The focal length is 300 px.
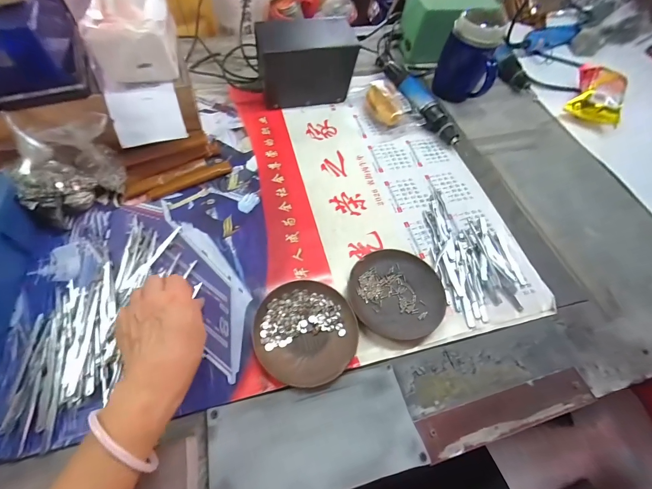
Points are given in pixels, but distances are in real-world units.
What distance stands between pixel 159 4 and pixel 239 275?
35.5 centimetres

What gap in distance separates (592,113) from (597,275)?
382 mm

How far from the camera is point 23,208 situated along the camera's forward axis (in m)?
0.359

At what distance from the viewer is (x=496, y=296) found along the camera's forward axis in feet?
1.285

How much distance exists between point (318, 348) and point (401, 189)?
28.1 centimetres

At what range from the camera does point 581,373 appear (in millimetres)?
354

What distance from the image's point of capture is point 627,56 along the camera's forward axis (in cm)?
89.0

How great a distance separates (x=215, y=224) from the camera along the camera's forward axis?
0.412 meters

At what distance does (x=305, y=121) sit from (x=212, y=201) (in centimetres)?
23.2

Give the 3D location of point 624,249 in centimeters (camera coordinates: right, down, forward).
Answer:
(41.4, 0.8, 43.2)

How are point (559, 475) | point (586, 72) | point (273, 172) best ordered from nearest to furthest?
point (273, 172) → point (586, 72) → point (559, 475)

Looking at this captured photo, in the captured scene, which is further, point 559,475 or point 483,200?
point 559,475

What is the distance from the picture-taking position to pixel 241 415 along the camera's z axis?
0.295 m

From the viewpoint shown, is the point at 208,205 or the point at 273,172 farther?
the point at 273,172

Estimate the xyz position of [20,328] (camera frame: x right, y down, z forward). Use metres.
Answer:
(-0.338, 0.092, 0.318)

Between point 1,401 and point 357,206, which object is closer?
point 1,401

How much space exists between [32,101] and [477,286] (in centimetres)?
59.8

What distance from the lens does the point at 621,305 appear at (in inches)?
16.19

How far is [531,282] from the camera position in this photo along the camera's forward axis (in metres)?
0.409

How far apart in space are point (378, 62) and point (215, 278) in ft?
1.862

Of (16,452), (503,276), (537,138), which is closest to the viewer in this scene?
(16,452)

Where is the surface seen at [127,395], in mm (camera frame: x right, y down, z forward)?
(-155, 117, 226)

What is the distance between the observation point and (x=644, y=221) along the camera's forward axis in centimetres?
48.4
